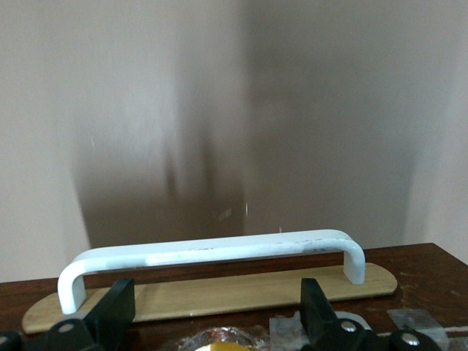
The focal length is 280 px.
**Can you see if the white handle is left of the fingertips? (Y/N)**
N

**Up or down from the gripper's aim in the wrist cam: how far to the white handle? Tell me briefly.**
Jog 2.6 cm up.

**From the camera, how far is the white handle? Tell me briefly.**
That's 15.5 cm.

